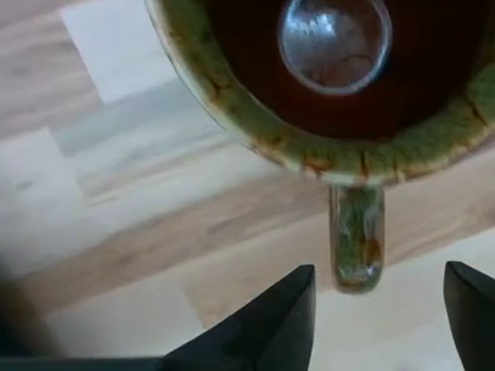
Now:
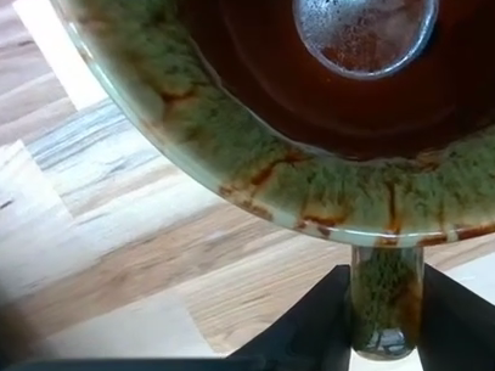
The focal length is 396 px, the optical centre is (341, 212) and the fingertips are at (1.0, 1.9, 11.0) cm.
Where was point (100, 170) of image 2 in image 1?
[117, 158]
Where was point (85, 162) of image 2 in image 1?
[104, 150]
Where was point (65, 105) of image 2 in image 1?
[92, 99]
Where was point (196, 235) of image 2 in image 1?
[201, 219]
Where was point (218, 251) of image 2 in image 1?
[220, 234]
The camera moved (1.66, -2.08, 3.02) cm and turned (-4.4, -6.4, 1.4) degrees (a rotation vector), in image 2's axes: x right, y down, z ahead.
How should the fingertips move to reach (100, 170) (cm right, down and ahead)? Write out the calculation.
In image 1: (117, 158)
Lens distortion: small
With the camera's turn undone = (117, 158) rotated by (4.4, 6.4, -1.4) degrees = (168, 135)
Disparity in x = 168 - 100 = 68 px
Pixels from centre = 168 - 341 = -173 px
Depth = (focal length * move right - pixels from centre * move ahead) / disparity = (396 * 1.66 - (-173) * 3.02) / 68 = (657.36 - (-522.46)) / 68 = 1179.82 / 68 = 17.4 cm
Right of the camera ~ -10.8 cm
Down from the camera ~ -1.9 cm
From the fingertips = (right, down, depth) - fingertips = (-10.8, -1.9, 17.4) - (1.0, 1.9, 11.0) = (-11.8, -3.8, 6.4) cm
Between the fingers? no
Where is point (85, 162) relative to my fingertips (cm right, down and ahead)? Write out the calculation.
In image 1: (104, 150)
Lens distortion: small
With the camera's turn undone = (104, 150) rotated by (4.4, 6.4, -1.4) degrees = (156, 128)
Disparity in x = 156 - 85 = 71 px
Pixels from centre = 156 - 341 = -185 px
Depth = (focal length * move right - pixels from centre * move ahead) / disparity = (396 * 1.66 - (-185) * 3.02) / 71 = (657.36 - (-558.7)) / 71 = 1216.06 / 71 = 17.1 cm
Right of the camera ~ -11.2 cm
Down from the camera ~ -2.2 cm
From the fingertips = (right, down, depth) - fingertips = (-11.2, -2.2, 17.1) - (1.0, 1.9, 11.0) = (-12.2, -4.1, 6.1) cm
Between the fingers? no
